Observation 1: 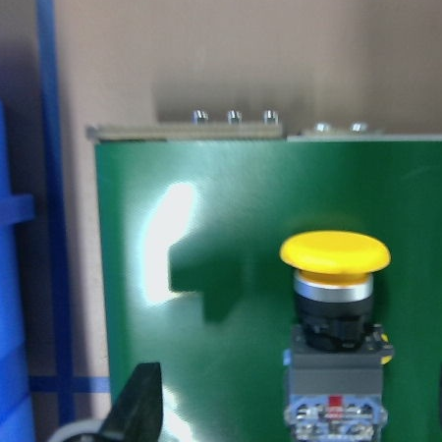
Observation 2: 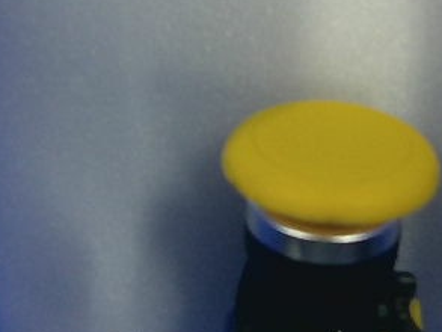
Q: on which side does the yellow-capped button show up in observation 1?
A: right
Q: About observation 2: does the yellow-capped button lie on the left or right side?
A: right
